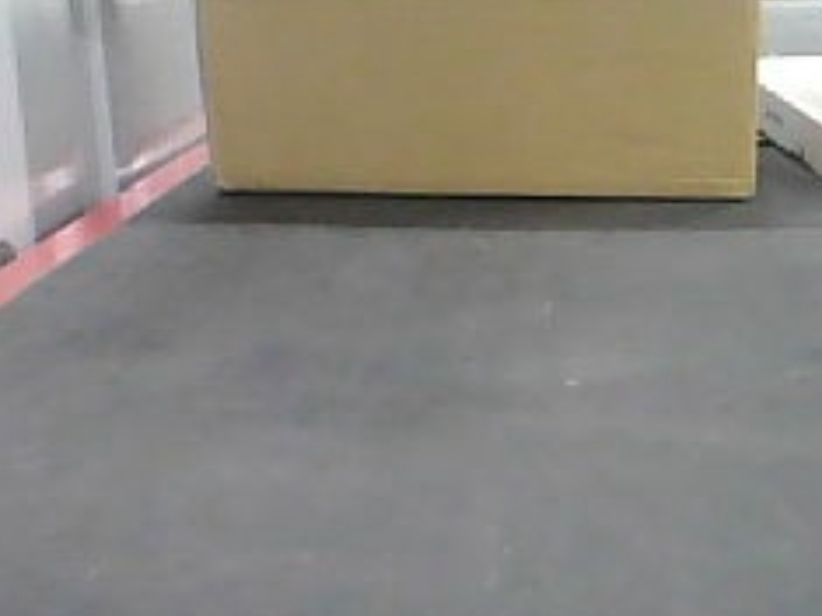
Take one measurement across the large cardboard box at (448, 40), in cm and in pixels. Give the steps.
True size ≈ 44.3 cm
Edge pixels: (201, 40), (757, 40)
Apparent size = 757 - 201 = 556 px
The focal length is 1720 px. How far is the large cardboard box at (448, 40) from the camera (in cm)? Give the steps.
Distance = focal length · true size / apparent size = 1720 · 44.3 / 556 = 137.0 cm
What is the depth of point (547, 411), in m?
0.866
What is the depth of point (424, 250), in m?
1.240
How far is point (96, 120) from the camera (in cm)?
148.7
